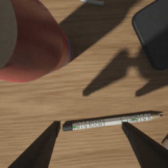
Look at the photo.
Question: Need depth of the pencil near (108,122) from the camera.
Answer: approx. 16 cm

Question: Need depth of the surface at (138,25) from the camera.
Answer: approx. 14 cm

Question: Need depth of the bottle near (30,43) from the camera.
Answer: approx. 4 cm

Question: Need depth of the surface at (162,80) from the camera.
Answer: approx. 16 cm

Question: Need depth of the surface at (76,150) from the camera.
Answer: approx. 18 cm

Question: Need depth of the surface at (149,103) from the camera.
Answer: approx. 17 cm

